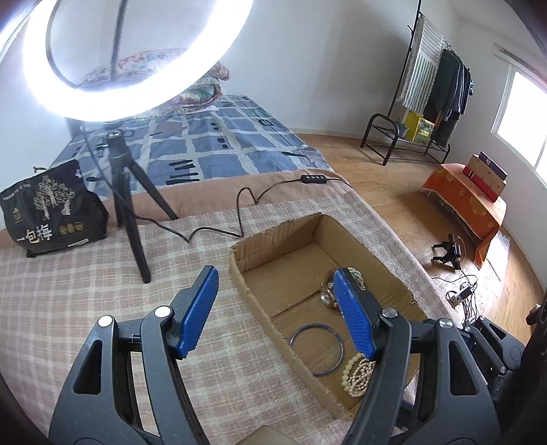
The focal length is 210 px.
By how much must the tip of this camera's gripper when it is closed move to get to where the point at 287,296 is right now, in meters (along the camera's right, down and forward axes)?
(0.018, 0.073, 0.138)

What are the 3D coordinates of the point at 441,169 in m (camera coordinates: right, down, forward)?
(1.205, -0.337, 1.136)

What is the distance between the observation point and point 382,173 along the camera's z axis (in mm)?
1440

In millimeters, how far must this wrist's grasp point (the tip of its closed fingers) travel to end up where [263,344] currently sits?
149

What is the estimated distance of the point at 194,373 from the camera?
6.89 inches

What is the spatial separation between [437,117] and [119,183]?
8.389 feet

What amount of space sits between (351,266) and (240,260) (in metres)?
0.17

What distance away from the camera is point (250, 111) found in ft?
3.16

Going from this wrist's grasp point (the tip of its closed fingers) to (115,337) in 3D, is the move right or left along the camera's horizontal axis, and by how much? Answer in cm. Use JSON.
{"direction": "left", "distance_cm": 6.0}

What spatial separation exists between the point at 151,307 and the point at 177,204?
206 millimetres

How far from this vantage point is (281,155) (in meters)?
0.62

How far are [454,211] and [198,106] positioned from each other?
175.2cm

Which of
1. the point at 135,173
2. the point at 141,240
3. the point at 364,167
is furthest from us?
the point at 364,167

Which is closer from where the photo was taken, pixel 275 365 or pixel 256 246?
pixel 275 365

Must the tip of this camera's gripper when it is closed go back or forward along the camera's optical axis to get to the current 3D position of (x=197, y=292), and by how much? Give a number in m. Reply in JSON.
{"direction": "back", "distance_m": 0.044}

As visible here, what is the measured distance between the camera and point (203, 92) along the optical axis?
0.79 metres

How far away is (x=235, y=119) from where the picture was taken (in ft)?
2.75

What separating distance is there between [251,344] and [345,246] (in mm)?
193

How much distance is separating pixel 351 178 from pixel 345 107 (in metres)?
0.86

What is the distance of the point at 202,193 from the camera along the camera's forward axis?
0.40 m

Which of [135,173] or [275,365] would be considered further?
[135,173]

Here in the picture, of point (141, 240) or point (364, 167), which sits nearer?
point (141, 240)

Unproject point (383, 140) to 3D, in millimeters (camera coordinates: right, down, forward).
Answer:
(1195, -825, 1990)

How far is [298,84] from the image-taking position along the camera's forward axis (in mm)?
1378

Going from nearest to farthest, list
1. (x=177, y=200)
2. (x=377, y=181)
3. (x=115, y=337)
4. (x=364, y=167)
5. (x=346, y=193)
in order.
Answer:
1. (x=115, y=337)
2. (x=177, y=200)
3. (x=346, y=193)
4. (x=377, y=181)
5. (x=364, y=167)

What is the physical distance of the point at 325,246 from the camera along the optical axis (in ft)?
1.10

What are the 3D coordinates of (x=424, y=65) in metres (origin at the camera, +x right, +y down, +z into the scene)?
(1.295, -1.291, 1.099)
